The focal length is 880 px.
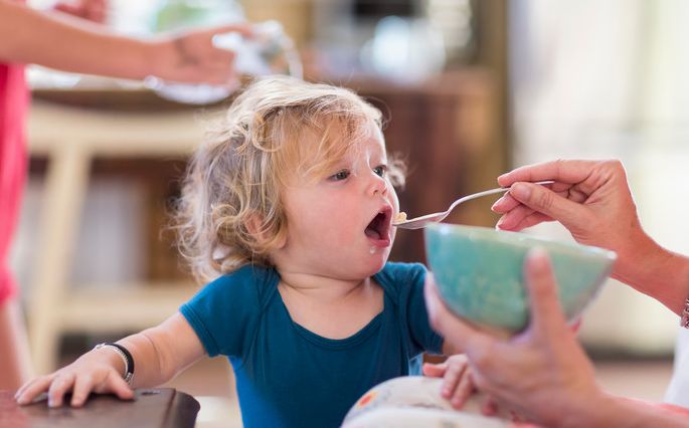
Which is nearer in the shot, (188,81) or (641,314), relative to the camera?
(188,81)

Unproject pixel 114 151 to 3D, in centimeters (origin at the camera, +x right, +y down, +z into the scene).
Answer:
(-68, -19, 260)

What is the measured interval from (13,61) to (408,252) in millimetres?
2220

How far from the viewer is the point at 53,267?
2477mm

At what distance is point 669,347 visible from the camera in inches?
140

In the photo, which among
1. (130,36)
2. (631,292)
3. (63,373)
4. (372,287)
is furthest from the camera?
(631,292)

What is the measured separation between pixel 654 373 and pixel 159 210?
2.10 meters

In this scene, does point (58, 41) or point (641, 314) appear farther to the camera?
point (641, 314)

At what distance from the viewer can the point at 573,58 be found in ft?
11.6

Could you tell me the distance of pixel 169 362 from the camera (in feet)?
3.71

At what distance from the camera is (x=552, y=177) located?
1.19 meters

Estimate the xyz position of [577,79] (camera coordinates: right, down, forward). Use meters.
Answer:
(0.94, -0.54, 3.55)

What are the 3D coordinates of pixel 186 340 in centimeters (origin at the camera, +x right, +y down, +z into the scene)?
(-21, 17, 115)

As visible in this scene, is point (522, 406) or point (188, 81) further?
point (188, 81)

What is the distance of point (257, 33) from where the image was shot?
67.5 inches

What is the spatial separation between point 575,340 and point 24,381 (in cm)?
118

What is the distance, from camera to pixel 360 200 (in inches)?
46.6

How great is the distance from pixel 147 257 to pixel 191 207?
2.40 meters

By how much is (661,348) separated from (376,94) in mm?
1535

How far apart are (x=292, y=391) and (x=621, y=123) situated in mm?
2730

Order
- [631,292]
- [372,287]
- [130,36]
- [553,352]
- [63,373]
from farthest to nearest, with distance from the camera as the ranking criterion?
[631,292], [130,36], [372,287], [63,373], [553,352]

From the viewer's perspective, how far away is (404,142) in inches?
132

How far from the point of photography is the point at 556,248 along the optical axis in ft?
2.55
